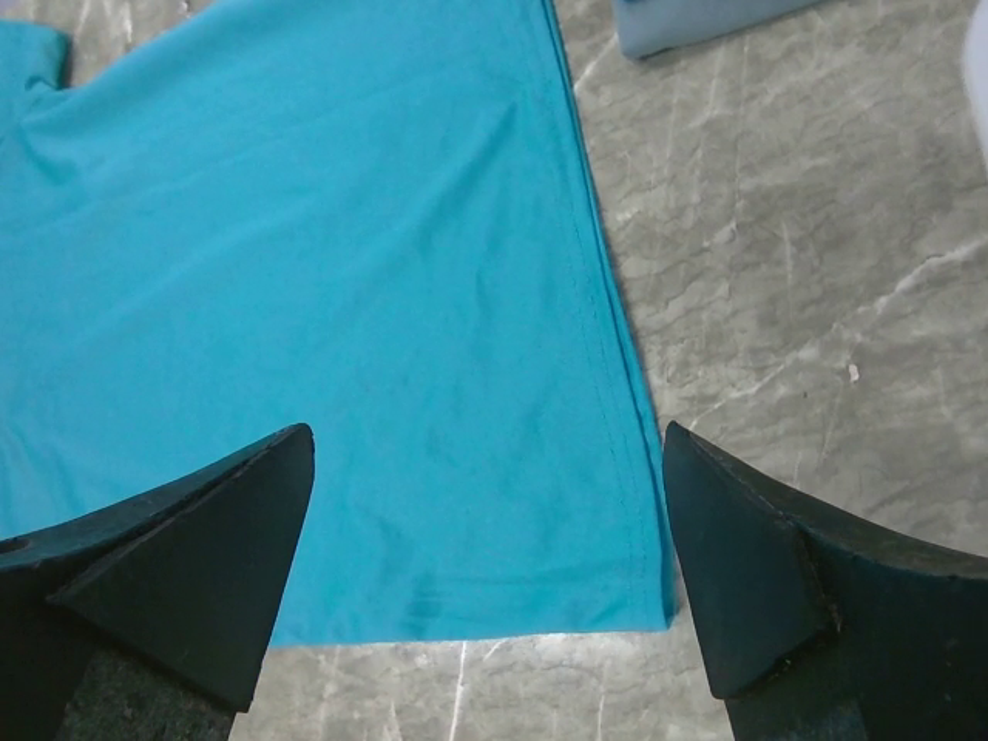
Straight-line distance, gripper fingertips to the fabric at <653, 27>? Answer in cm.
22.7

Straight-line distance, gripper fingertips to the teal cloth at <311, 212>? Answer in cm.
27.1

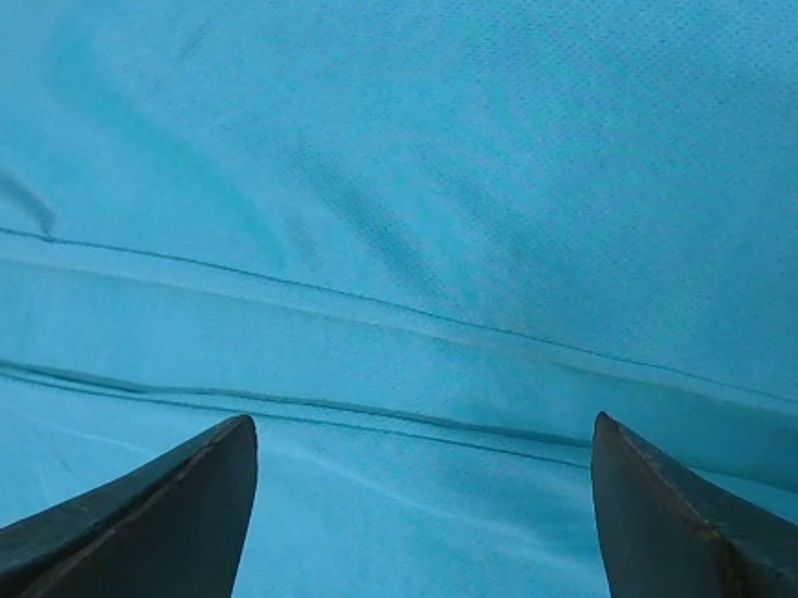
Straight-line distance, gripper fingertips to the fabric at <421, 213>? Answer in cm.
8.6

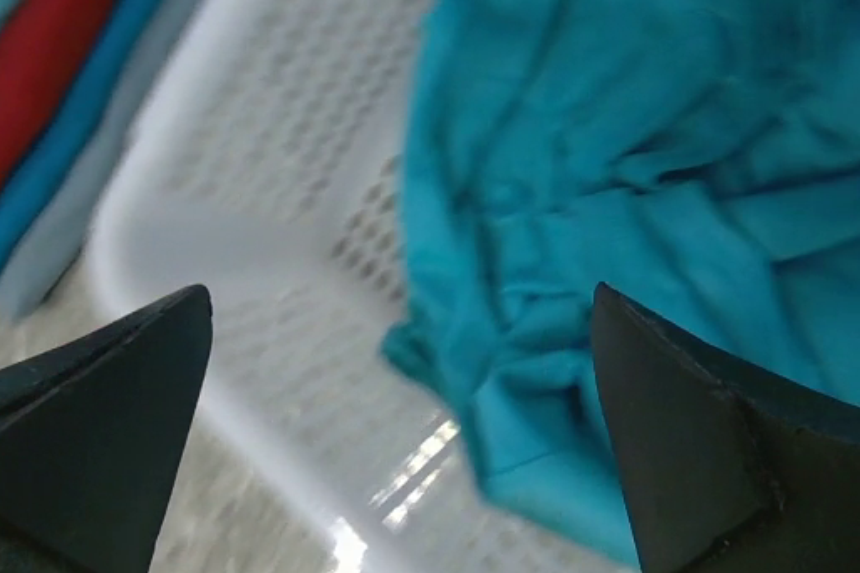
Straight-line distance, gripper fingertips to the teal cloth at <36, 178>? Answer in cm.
28.5

